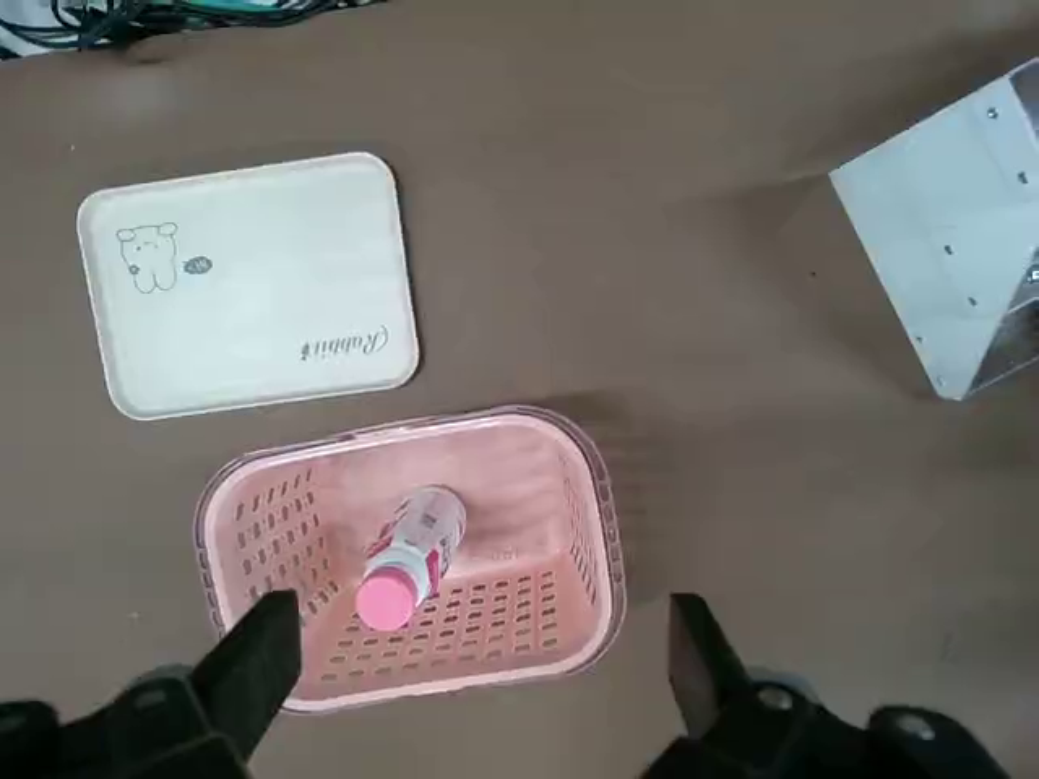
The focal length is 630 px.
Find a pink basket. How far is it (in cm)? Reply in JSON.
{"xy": [513, 516], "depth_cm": 61.3}
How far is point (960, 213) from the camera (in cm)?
44.8
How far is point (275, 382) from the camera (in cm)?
60.7
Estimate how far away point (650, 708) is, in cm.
63.3
